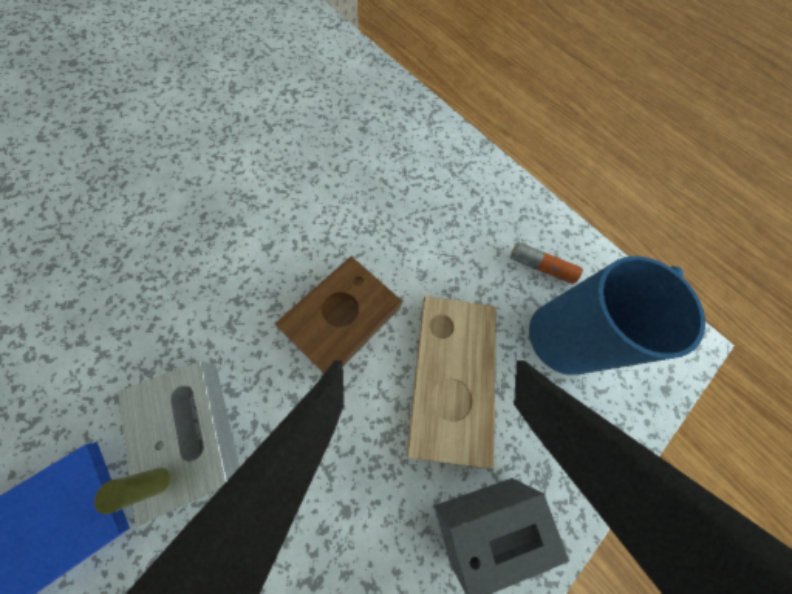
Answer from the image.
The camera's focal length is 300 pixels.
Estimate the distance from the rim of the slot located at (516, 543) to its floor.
1 centimetre
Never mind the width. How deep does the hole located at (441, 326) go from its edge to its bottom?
1 centimetre
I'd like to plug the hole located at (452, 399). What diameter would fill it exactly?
3 centimetres
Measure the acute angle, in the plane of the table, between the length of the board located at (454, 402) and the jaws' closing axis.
82 degrees
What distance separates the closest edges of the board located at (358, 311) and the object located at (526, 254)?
12 centimetres
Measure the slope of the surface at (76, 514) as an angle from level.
0 degrees
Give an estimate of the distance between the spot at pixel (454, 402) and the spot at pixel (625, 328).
16 centimetres
